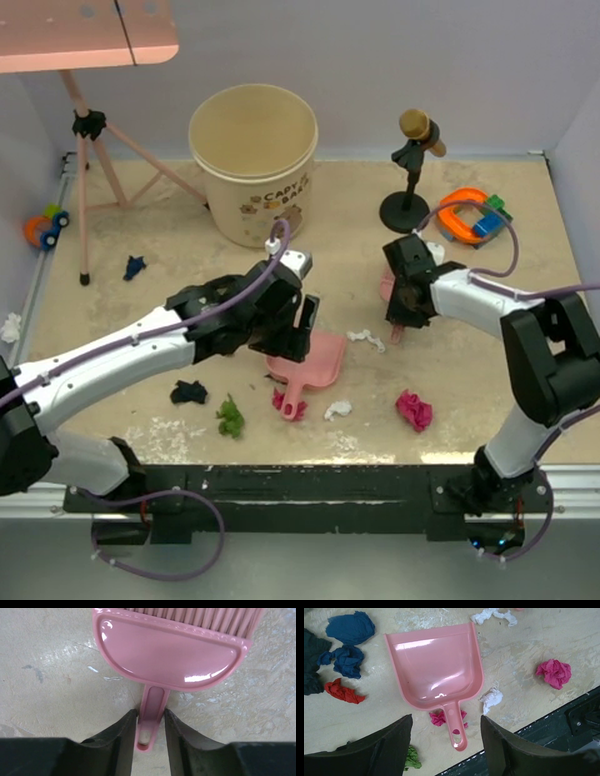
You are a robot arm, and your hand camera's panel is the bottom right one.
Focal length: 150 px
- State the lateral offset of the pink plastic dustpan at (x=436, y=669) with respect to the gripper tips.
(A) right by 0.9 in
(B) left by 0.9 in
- (B)
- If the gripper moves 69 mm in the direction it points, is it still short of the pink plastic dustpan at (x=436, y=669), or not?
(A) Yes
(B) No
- (A)
